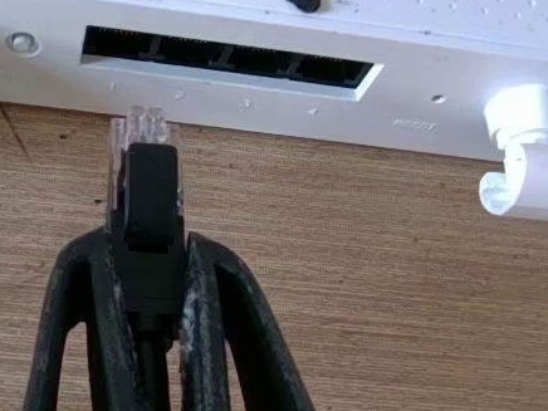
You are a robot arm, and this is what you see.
[INFO] Distance (the spot at pixel (43, 174), the spot at pixel (356, 201)) (centimetres): 7
[INFO] 3D distance between the spot at pixel (399, 43) and the spot at pixel (259, 136) (centimetres): 4
[INFO] the spot at pixel (45, 126) depth (from camera) (centimetres): 17
[INFO] Euclidean the spot at pixel (225, 89)–the spot at pixel (45, 126) (centimetres): 4
[INFO] viewer distance to the spot at pixel (43, 174) (centimetres): 16
[INFO] sensor-to-spot at pixel (259, 136) distance (centimetres): 18
